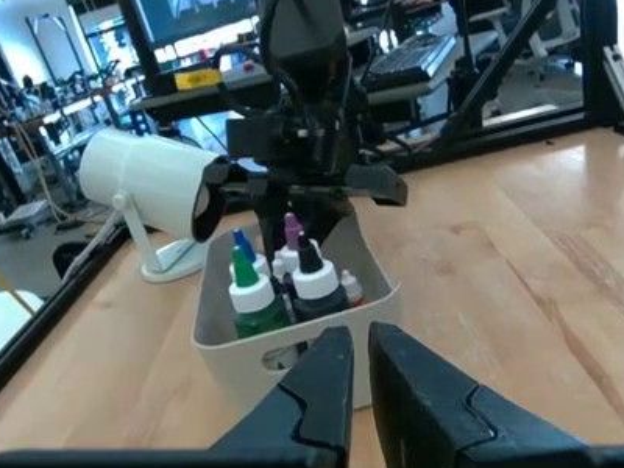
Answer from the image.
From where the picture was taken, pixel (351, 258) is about 45.8 cm away.
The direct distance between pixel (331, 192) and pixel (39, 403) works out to 32.3 cm.
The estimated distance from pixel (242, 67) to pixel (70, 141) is 358.3 cm.
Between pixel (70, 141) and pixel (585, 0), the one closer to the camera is pixel (585, 0).
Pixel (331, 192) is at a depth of 40.2 cm.
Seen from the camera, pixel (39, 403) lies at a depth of 44.6 cm.
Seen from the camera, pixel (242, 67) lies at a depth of 126.6 cm.
